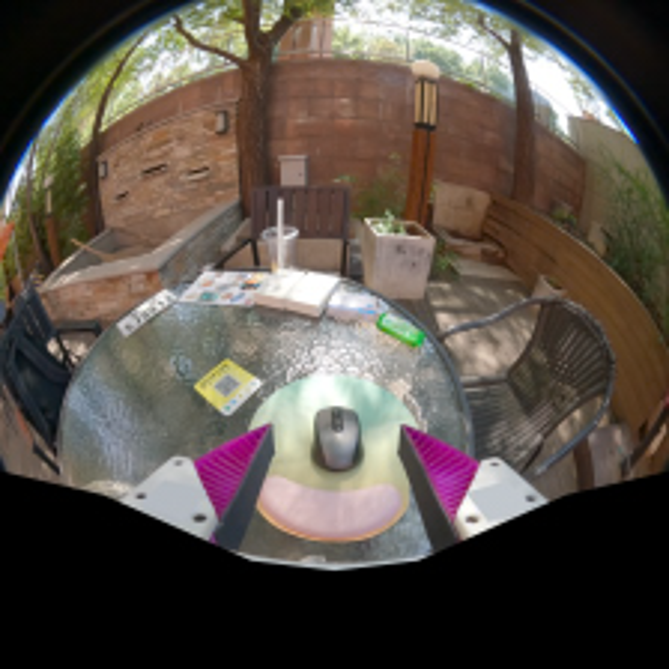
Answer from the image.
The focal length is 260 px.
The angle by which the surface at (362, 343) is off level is 0°.
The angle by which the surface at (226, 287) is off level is 1°.
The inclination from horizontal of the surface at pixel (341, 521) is 11°.
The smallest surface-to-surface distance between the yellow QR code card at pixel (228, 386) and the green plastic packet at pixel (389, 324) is 23.8 cm.
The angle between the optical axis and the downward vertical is 50°.
